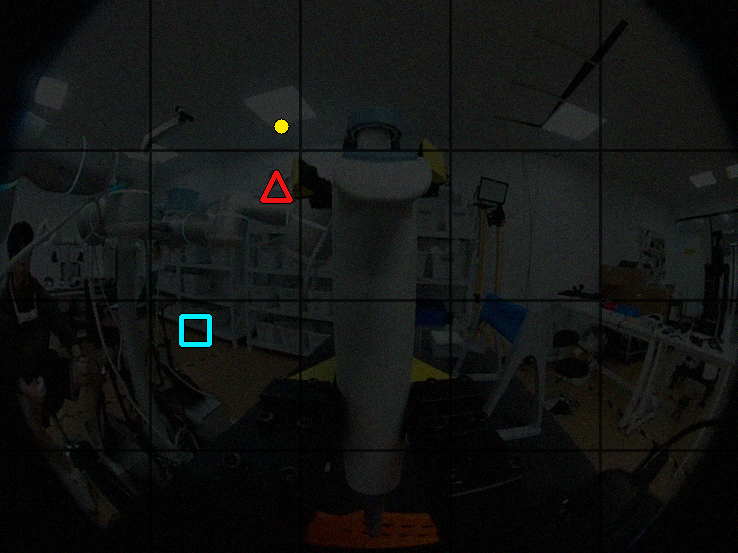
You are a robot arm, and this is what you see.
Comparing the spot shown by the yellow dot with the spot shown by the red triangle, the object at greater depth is the spot shown by the red triangle.
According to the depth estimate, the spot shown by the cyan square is 2.74 m from the camera.
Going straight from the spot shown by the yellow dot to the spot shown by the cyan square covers 2.99 m.
